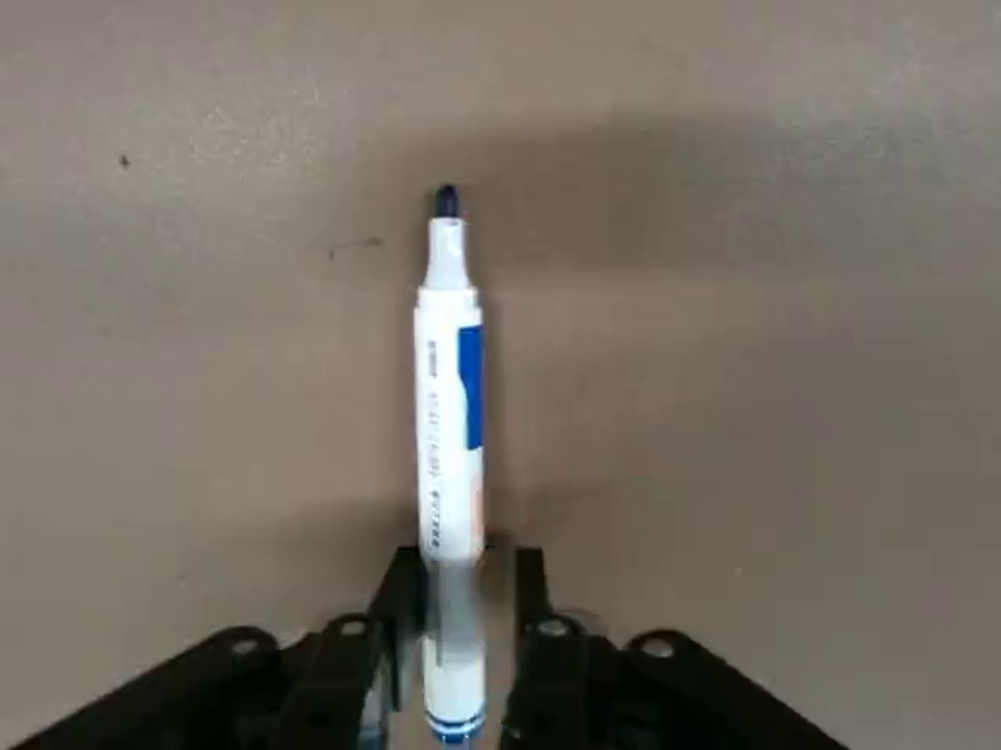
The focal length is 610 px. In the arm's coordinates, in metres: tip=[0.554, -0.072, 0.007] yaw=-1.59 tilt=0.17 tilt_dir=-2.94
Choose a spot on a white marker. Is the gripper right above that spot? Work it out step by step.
White marker: pixel (449, 455)
Going straight down, the gripper lands at: (471, 580)
Gap right in the image ≈ -0.003 m
Gap up in the image ≈ 0.040 m
Image right, in the arm's axes = (cos(yaw), sin(yaw)) = (cos(-1.59), sin(-1.59)) = (-0.019, -1.000)
Image up, in the arm's axes = (-sin(yaw), cos(yaw)) = (1.000, -0.019)
Move = gap right · image right + gap up · image up = -0.003 · (-0.019, -1.000) + 0.040 · (1.000, -0.019) = (0.040, 0.002) m
Target = tip + move = (0.554, -0.072) + (0.040, 0.002) = (0.594, -0.070) m
Length of the move = √(0.040² + 0.002²) = 0.040 m
Lined up (within 0.02 m)? 0.040 ≥ 0.02, so no
